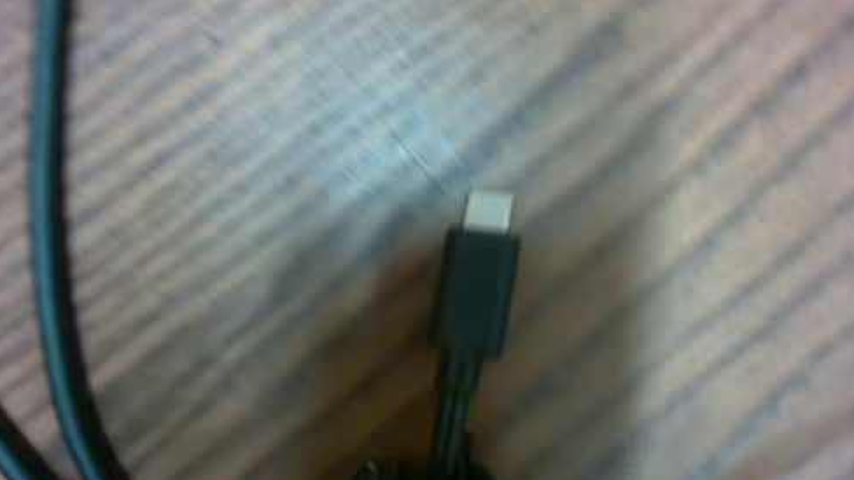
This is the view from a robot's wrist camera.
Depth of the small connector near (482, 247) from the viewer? That's 9.2 centimetres.
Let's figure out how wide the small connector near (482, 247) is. roughly 1.2 centimetres
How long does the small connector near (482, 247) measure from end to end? 2.8 centimetres or so.
